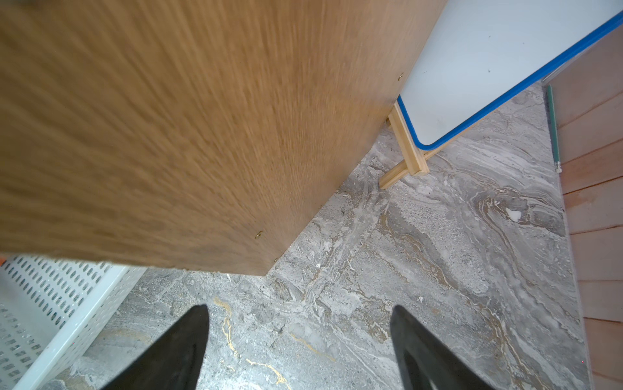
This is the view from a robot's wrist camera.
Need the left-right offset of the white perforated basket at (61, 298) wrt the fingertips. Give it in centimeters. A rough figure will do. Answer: 35 centimeters left.
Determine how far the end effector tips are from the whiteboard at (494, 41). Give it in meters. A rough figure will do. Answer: Around 0.28 meters.
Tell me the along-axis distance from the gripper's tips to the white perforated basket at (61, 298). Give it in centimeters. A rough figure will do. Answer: Around 15 centimeters.
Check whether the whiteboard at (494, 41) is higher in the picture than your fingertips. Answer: Yes.
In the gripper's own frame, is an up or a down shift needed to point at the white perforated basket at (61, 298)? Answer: Down.
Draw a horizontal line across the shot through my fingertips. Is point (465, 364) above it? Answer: No.
